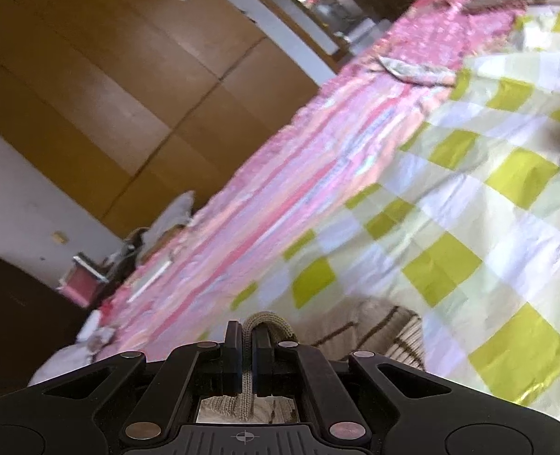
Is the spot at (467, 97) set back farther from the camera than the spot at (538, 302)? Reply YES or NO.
YES
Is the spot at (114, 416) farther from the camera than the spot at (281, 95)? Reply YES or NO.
NO
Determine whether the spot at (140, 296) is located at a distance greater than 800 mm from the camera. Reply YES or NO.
YES
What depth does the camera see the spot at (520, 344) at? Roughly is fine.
Close to 172 mm.
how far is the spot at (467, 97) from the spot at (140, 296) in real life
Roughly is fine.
Roughly 1032 mm in a straight line.
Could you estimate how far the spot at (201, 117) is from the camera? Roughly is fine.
Roughly 2093 mm from the viewpoint.
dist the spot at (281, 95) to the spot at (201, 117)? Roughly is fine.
approx 526 mm
